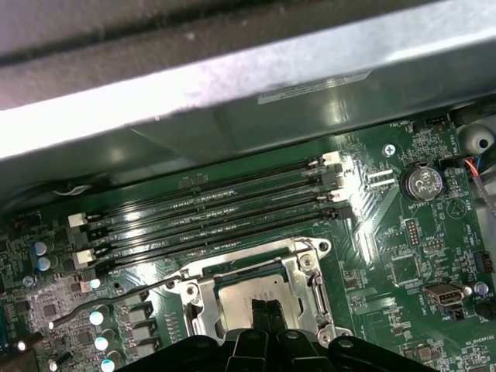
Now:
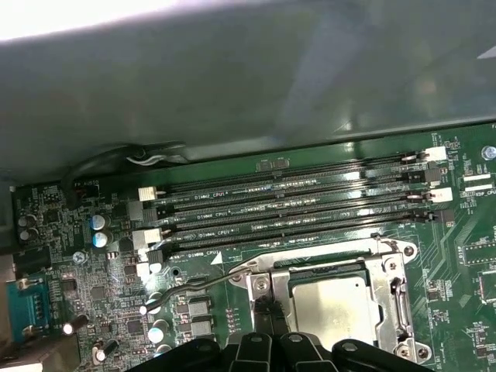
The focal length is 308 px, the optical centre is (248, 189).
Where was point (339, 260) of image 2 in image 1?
[262, 260]
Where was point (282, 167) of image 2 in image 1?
[201, 182]
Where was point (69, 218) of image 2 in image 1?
[17, 247]
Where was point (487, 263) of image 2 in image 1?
[397, 250]
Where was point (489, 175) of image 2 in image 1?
[391, 170]
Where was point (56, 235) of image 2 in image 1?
[7, 263]
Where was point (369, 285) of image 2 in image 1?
[287, 281]
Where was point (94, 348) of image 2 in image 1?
[49, 360]
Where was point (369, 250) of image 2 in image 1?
[287, 249]
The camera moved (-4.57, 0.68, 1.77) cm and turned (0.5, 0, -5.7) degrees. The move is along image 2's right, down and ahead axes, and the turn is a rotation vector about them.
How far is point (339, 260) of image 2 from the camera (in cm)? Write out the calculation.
Same point in image 1: (262, 260)
Lens distortion: small
Corrected for the turn = (262, 260) rotated by (-0.5, 0, 5.7) degrees = (255, 264)
Parallax in x = 255 - 339 = -84 px
Pixels from centre = 255 - 248 = 7 px
Depth = (focal length × move right - pixels from centre × move ahead) / parallax = (308 × (-4.57) - 7 × 1.77) / (-84) = (-1407.56 - 12.39) / (-84) = -1419.95 / (-84) = 16.9 cm
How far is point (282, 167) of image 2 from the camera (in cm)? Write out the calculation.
Same point in image 1: (201, 182)
Lens distortion: small
Corrected for the turn = (201, 182) rotated by (-0.5, 0, 5.7) degrees = (202, 180)
Parallax in x = 202 - 282 = -80 px
Pixels from centre = 202 - 248 = -46 px
Depth = (focal length × move right - pixels from centre × move ahead) / parallax = (308 × (-4.57) - (-46) × 1.77) / (-80) = (-1407.56 - (-81.42)) / (-80) = -1326.14 / (-80) = 16.6 cm
